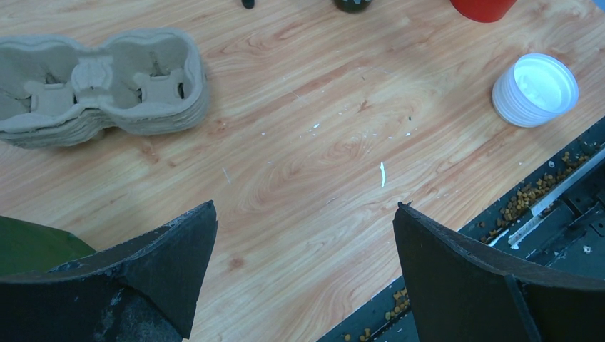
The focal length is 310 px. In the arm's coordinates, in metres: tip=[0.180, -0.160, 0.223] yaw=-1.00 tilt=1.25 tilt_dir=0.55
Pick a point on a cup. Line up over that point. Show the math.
Cup: pixel (536, 90)
Going straight down, the gripper lands at: (288, 255)
Offset right in the image ~ 0.330 m
Offset up in the image ~ 0.222 m
Image right, in the arm's axes = (cos(yaw), sin(yaw)) = (cos(-1.00), sin(-1.00)) = (0.540, -0.841)
Image up, in the arm's axes = (-sin(yaw), cos(yaw)) = (0.841, 0.540)
Move = offset right * image right + offset up * image up = 0.330 * (0.540, -0.841) + 0.222 * (0.841, 0.540) = (0.365, -0.158) m
Goal = tip + move = (0.180, -0.160) + (0.365, -0.158) = (0.545, -0.318) m
Distance to move = sqrt(0.365**2 + (-0.158)**2) = 0.398 m
Lined up already (within 0.02 m)? 0.398 >= 0.02, so no
